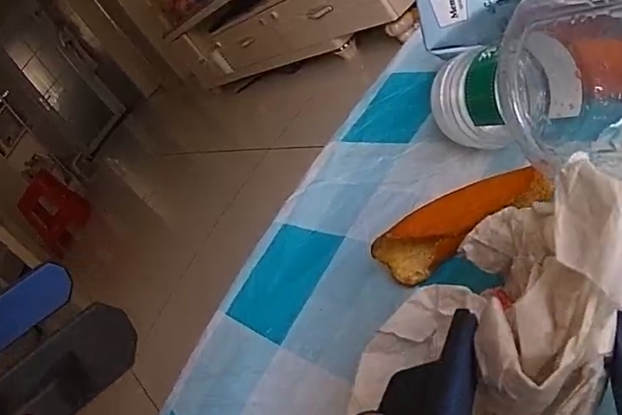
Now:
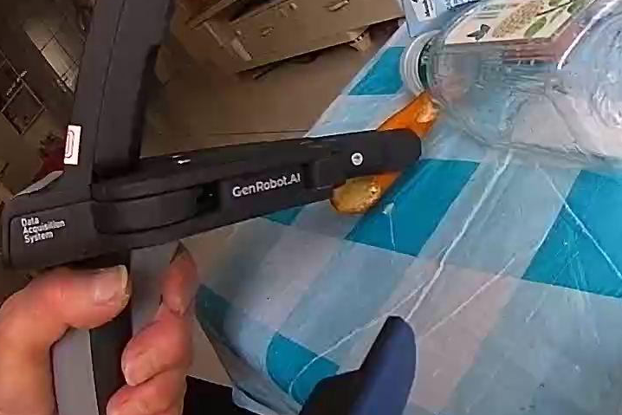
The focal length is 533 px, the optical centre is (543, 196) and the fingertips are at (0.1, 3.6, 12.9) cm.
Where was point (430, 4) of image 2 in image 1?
[457, 0]
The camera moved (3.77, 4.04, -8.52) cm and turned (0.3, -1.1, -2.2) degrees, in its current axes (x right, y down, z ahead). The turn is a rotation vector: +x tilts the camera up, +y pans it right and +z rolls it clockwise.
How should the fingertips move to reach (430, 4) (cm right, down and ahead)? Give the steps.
Same point in image 1: (457, 0)
Lens distortion: too large to triangulate
Estimated depth ≈ 27.2 cm
Right of the camera ≈ -6.2 cm
Down from the camera ≈ -10.4 cm
Offset = (right, down, depth) − fingertips = (-6.2, -10.4, 27.2) − (0.1, 3.6, 12.9) = (-6.3, -14.0, 14.3) cm
If I closed now, would that point be between the fingertips? no
